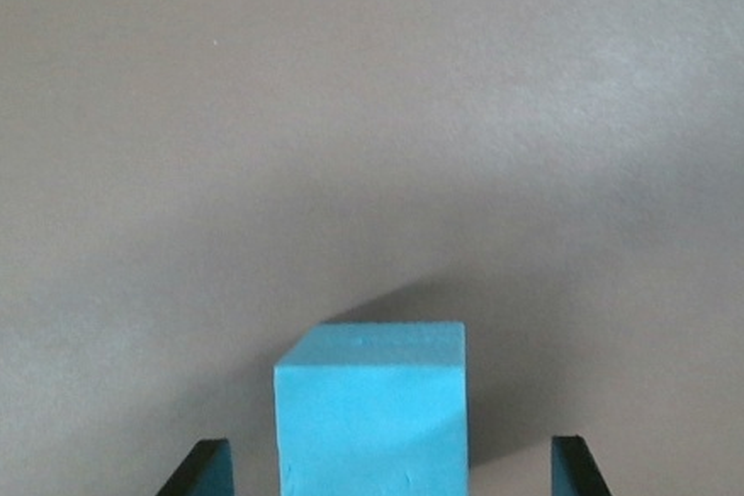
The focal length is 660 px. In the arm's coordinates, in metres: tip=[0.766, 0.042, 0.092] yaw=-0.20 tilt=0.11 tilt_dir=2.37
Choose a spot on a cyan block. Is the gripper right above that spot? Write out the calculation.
Cyan block: at (376, 461)
Where the gripper would land: (411, 398)
Error right in the picture ≈ -0.011 m
Error up in the picture ≈ -0.021 m
Picture right, in the arm's axes = (cos(yaw), sin(yaw)) = (cos(-0.20), sin(-0.20)) = (0.980, -0.199)
Picture up, in the arm's axes = (-sin(yaw), cos(yaw)) = (0.199, 0.980)
Move = error right × picture right + error up × picture up = -0.011 × (0.980, -0.199) + (-0.021) × (0.199, 0.980) = (-0.015, -0.018) m
Goal = tip + move = (0.766, 0.042) + (-0.015, -0.018) = (0.751, 0.024) m
Distance to move = √((-0.015)² + (-0.018)²) = 0.023 m
Lined up (within 0.02 m)? 0.023 ≥ 0.02, so no
